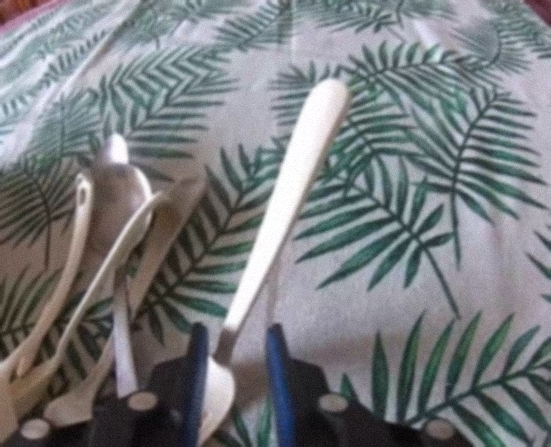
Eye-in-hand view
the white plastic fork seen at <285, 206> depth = 4.3 inches
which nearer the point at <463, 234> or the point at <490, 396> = the point at <490, 396>
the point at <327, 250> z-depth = 6.0 inches
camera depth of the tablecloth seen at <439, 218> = 6.1 inches
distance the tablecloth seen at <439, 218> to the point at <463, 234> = 0.6 inches
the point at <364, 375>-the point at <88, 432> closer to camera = the point at <88, 432>
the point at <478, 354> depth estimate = 4.7 inches
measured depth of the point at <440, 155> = 6.9 inches
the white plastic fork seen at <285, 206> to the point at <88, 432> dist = 3.3 inches
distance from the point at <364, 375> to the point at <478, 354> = 2.0 inches
